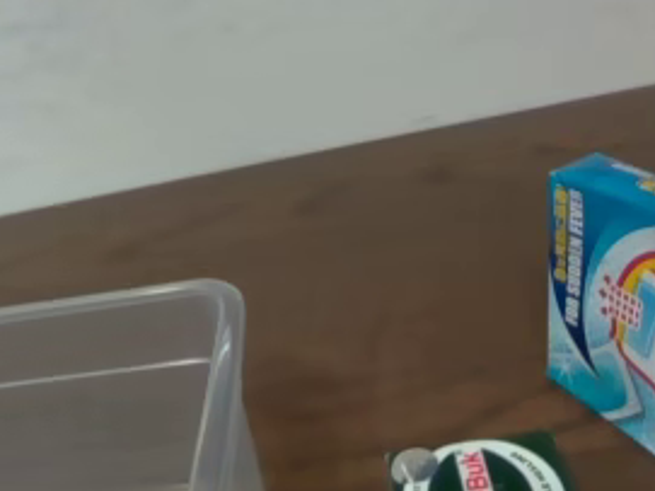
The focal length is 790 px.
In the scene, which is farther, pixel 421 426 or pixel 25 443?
pixel 421 426

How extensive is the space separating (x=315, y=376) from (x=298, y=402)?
20 mm

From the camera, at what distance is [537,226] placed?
474 mm

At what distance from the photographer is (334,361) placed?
39.6 centimetres

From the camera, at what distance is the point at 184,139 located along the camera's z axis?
22.89 inches

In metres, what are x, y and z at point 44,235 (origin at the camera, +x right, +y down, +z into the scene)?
(-0.210, -0.007, 0.569)

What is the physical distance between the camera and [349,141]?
1.952 feet

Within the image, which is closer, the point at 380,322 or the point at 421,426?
the point at 421,426

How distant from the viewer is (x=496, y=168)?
0.548m

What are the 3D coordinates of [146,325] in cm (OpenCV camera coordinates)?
(-7.0, 3.1, 29.7)

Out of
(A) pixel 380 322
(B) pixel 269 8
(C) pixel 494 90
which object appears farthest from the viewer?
(C) pixel 494 90

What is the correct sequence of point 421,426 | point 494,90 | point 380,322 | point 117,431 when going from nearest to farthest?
point 117,431 → point 421,426 → point 380,322 → point 494,90

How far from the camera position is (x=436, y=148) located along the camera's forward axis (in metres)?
0.590

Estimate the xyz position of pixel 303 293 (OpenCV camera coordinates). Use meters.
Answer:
(-0.015, 0.028, 0.453)

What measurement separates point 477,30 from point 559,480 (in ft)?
1.211

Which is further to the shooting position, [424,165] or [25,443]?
[424,165]

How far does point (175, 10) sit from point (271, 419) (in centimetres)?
30.7

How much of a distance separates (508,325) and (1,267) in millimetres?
347

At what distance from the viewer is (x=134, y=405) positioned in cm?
31.5

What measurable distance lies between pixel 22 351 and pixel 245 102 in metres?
0.311

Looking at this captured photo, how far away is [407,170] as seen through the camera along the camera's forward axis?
0.567 meters

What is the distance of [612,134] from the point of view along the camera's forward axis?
1.841ft

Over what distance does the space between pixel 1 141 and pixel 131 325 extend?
341mm
